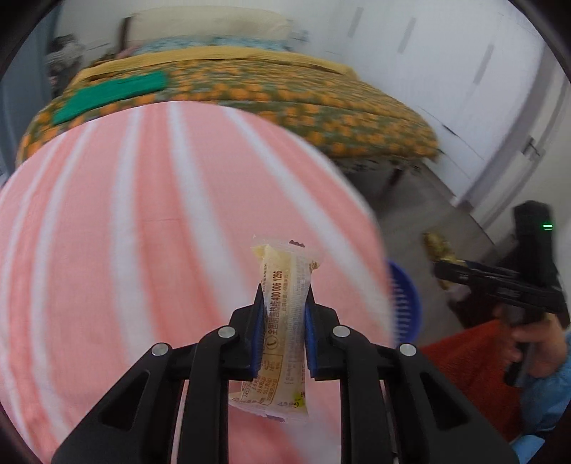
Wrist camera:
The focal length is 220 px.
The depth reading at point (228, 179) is 241 mm.
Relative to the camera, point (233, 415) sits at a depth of 104 mm.
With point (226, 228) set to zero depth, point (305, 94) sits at 363 mm.
